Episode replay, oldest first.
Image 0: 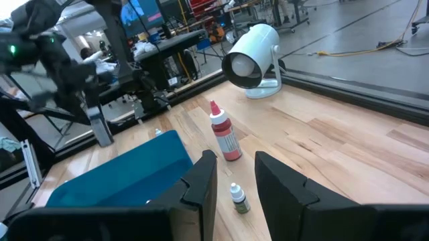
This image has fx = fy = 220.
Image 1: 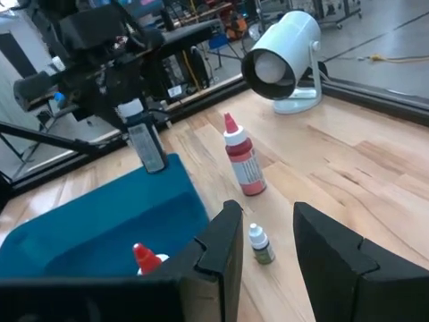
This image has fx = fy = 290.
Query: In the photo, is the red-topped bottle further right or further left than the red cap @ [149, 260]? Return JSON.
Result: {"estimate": "right"}
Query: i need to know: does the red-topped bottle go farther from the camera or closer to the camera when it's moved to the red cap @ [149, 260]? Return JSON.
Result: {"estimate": "closer"}
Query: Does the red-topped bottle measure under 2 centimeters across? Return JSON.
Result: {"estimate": false}
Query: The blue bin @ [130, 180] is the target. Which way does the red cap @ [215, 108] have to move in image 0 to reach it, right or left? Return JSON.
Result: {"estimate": "left"}
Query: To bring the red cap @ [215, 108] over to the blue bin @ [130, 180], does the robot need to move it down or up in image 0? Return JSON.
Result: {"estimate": "down"}
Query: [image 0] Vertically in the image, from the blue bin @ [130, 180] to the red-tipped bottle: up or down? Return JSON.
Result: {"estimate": "up"}
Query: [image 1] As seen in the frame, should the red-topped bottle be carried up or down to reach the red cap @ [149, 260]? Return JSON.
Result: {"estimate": "down"}
